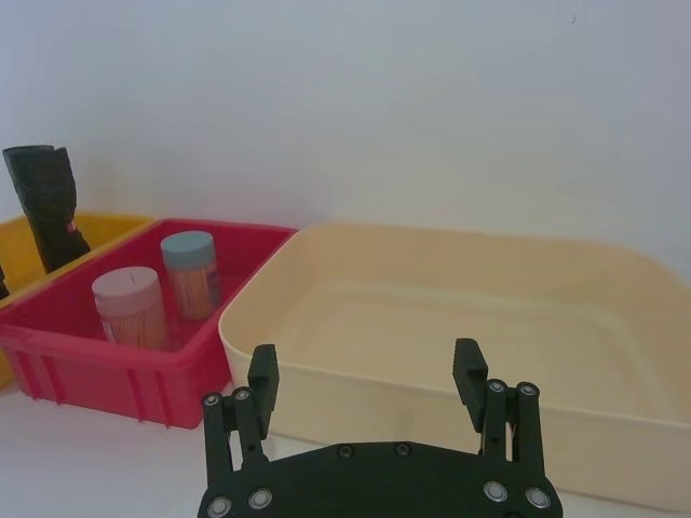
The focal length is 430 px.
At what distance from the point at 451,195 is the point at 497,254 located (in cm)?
7.9

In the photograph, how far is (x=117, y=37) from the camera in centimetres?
46.3

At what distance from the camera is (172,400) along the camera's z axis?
11.96 inches

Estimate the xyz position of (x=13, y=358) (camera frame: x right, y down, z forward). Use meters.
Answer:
(-0.253, 0.077, 0.321)

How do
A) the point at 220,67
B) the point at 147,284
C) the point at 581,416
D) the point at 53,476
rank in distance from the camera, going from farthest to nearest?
1. the point at 220,67
2. the point at 147,284
3. the point at 53,476
4. the point at 581,416

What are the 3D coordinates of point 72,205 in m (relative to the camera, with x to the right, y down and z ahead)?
(-0.302, -0.058, 0.467)

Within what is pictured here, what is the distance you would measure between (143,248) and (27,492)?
26.0cm

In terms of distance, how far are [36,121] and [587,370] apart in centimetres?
67.8

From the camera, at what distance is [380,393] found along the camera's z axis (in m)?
0.252

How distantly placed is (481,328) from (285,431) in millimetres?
229

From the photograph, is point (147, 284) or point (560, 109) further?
point (560, 109)

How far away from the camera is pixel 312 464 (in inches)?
4.26

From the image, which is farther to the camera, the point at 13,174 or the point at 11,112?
the point at 11,112

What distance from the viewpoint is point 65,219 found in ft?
1.517

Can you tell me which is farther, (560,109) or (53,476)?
(560,109)

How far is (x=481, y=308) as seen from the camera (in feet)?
1.520

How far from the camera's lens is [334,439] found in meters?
0.286

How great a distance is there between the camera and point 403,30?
1.316ft

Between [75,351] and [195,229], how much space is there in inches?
9.33

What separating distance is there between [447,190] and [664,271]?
0.212m

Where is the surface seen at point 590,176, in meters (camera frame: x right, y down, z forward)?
(0.242, -0.081, 0.419)

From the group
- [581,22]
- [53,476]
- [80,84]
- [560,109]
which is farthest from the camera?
[80,84]

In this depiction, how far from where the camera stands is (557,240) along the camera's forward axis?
0.437 meters
